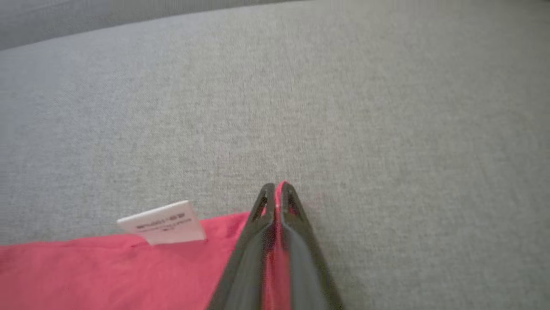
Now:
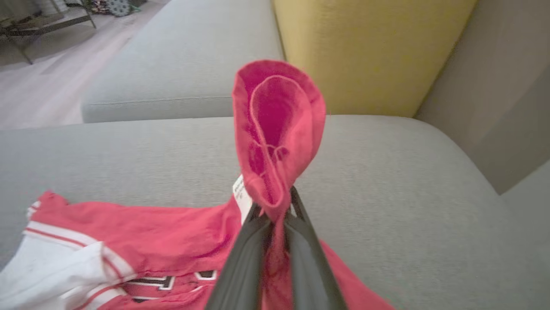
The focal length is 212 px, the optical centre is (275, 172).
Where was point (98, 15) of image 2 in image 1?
out of view
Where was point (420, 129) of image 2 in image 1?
out of view
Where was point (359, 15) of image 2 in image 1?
out of view
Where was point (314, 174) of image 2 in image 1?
[426, 134]
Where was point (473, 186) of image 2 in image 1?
out of view
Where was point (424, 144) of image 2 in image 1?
out of view
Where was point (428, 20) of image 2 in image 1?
out of view
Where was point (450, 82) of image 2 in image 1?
out of view
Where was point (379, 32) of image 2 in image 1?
out of view
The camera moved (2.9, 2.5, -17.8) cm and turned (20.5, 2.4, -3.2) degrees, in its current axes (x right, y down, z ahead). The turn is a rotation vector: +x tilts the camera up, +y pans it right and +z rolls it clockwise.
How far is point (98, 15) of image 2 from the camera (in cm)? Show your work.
In image 1: out of view, so can't triangulate
Estimated depth ≈ 213.8 cm
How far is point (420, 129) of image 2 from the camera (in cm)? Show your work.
In image 1: out of view, so can't triangulate
Estimated depth ≈ 41.3 cm
